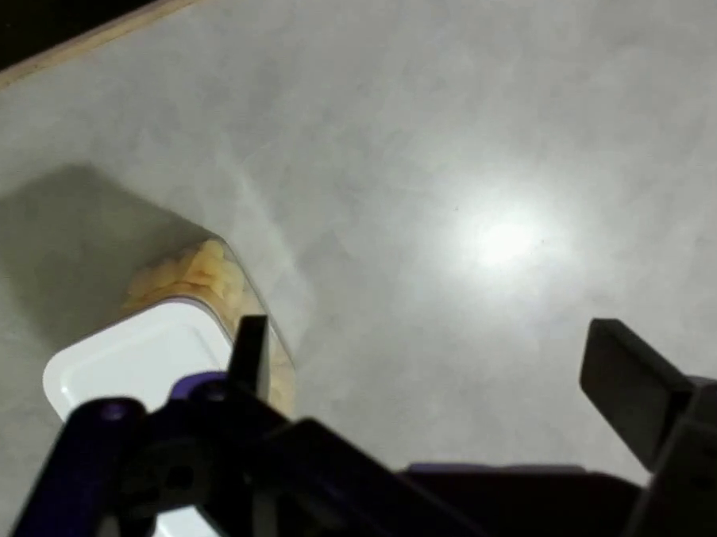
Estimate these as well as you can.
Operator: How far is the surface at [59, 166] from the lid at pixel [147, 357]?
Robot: 8.0 inches
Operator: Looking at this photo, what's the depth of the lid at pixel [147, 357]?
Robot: 12.4 inches
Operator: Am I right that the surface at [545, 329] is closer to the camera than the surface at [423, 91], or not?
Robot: no
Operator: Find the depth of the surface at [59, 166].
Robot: 16.9 inches
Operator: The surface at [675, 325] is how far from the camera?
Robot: 20.9 inches
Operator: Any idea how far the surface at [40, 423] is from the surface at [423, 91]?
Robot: 16.9 inches
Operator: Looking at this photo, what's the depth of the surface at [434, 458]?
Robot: 21.8 inches
